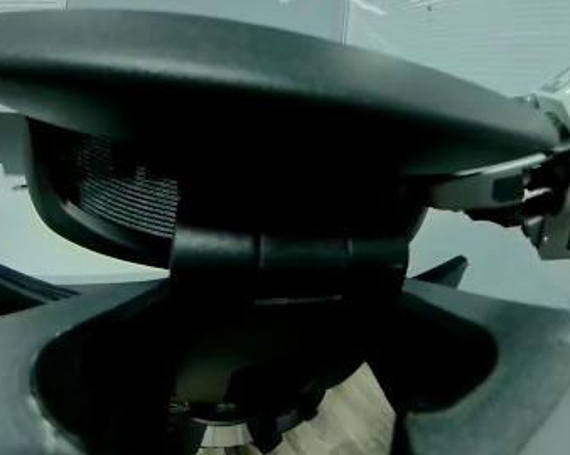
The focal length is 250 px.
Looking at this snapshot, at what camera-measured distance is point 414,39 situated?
75.4cm

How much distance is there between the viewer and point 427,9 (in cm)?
66.0

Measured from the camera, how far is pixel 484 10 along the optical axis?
50.4 centimetres

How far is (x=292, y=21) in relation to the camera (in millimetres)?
899

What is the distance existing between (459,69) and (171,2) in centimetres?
110.0

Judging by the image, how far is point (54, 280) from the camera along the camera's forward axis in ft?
1.329

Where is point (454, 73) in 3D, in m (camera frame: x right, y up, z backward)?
(0.600, 0.491, -0.677)

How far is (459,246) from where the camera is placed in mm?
823

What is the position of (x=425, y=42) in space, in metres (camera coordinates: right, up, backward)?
(0.551, 0.657, -0.721)

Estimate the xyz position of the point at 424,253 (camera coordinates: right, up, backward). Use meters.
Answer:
(0.537, -0.121, -0.955)

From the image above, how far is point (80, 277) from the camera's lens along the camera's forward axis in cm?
42.6

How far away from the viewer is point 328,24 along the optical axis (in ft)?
3.208

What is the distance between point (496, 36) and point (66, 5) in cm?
149.3

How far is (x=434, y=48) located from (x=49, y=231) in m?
1.332

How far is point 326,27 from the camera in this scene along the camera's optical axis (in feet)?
3.224
